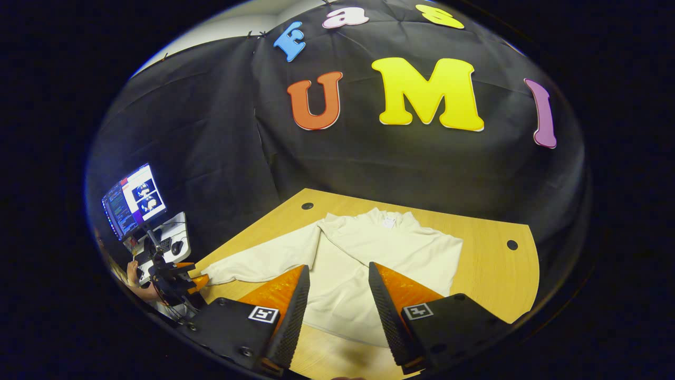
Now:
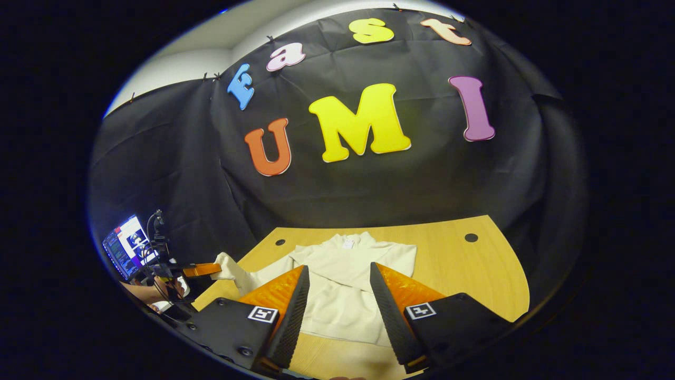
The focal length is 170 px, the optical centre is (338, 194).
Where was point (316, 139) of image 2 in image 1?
[374, 97]
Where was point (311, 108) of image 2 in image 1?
[374, 65]
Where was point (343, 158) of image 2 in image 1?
[404, 122]
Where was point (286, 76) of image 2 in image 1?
[345, 33]
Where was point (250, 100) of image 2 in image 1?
[300, 53]
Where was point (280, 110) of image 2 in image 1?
[334, 64]
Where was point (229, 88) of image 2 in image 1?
[275, 43]
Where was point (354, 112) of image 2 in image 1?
[426, 78]
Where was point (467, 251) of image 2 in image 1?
[507, 258]
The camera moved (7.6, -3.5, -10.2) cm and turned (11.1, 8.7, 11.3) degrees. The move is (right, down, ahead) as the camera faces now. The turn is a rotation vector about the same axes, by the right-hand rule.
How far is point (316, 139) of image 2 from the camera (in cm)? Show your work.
Match in image 1: (374, 97)
Lens distortion: too large to triangulate
Estimated depth ≈ 67.3 cm
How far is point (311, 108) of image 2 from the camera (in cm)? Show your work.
Match in image 1: (374, 65)
Lens distortion: too large to triangulate
Estimated depth ≈ 62.6 cm
